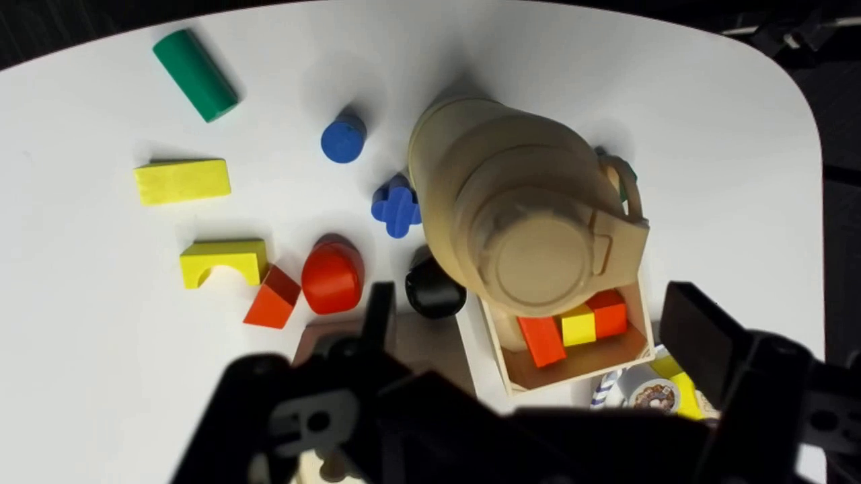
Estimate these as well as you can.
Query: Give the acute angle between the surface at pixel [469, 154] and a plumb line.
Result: 14 degrees
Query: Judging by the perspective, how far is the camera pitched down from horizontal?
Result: 71 degrees
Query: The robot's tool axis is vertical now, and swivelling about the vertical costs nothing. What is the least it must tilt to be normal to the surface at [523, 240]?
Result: 2 degrees
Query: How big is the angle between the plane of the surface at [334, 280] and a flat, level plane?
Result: 10 degrees
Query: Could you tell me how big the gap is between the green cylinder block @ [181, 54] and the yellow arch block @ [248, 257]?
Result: 10cm
